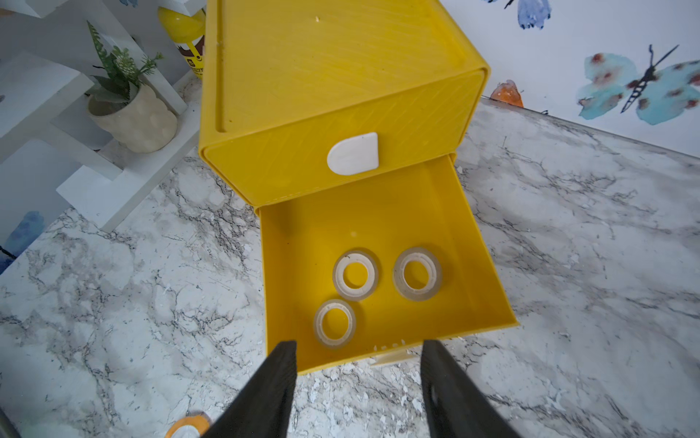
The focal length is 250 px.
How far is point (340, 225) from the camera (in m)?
0.275
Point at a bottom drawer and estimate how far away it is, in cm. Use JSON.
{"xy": [392, 212], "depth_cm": 27.5}
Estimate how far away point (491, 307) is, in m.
0.205
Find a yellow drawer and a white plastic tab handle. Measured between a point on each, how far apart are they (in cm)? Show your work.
Yellow drawer: pixel (322, 72), depth ~ 16.3 cm
White plastic tab handle: pixel (353, 156), depth ~ 17.5 cm
Offset across the image ~ 5.4 cm
Depth offset = 17.5 - 16.3 = 1.2 cm
Total distance = sqrt(offset across the image**2 + depth offset**2) = sqrt(5.4**2 + 1.2**2) = 5.5 cm
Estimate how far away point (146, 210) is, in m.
0.411
